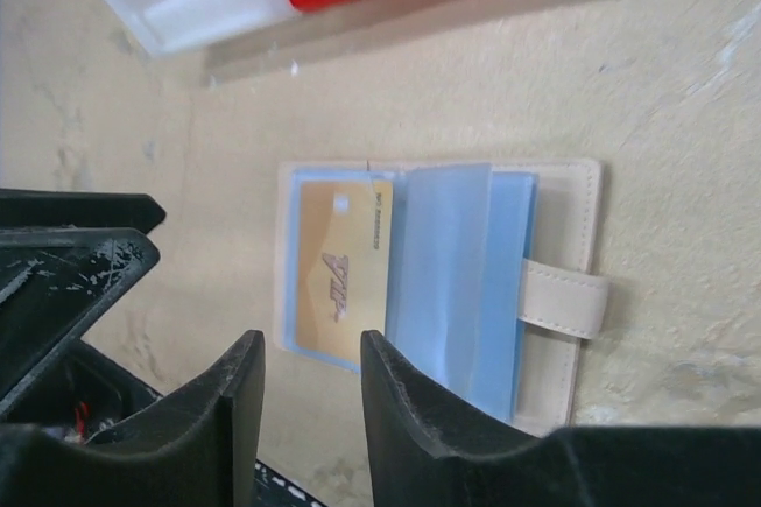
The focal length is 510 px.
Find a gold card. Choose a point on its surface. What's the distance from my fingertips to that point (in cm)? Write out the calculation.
Where the fingertips would meet: at (311, 340), depth ~ 15.0 cm
Gold card: at (346, 206), depth ~ 23.8 cm
Forward = object depth - fingertip depth = 23.8 - 15.0 = 8.8 cm
Right of the fingertips ~ 1.5 cm
Down from the fingertips ~ -5.3 cm
Total distance = sqrt(forward**2 + right**2 + down**2) = sqrt(8.8**2 + 1.5**2 + (-5.3)**2) = 10.4 cm
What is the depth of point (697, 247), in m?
0.160
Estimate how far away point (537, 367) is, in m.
0.192
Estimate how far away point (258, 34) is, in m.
0.285
